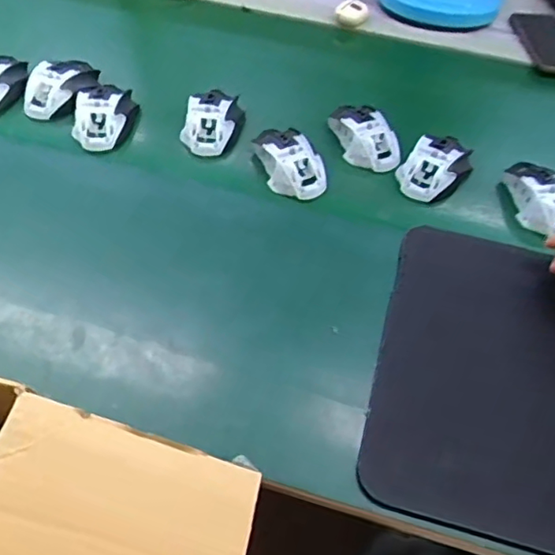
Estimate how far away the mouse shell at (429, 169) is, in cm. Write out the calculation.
Edges: (456, 139), (411, 199)
Real span ~ 8.9 cm
Span in pixels = sqrt((456 - 411)**2 + (199 - 139)**2) = 75 px
Focal length ~ 570 px
Depth = focal length * real span / span in pixels = 570 * 8.9 / 75 = 67.6 cm
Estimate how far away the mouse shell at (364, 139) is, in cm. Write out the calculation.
Edges: (331, 113), (398, 165)
Real span ~ 10.4 cm
Span in pixels = sqrt((398 - 331)**2 + (165 - 113)**2) = 85 px
Depth = focal length * real span / span in pixels = 570 * 10.4 / 85 = 69.7 cm
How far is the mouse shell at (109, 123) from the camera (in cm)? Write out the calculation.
Edges: (74, 112), (139, 112)
Real span ~ 8.0 cm
Span in pixels = 139 - 74 = 65 px
Depth = focal length * real span / span in pixels = 570 * 8.0 / 65 = 70.2 cm
